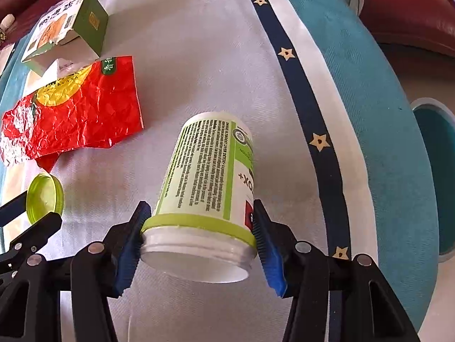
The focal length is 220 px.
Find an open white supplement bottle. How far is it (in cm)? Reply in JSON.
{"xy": [209, 181], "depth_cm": 9.8}
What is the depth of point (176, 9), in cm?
23.6
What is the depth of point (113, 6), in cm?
27.8
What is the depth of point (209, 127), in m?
0.123
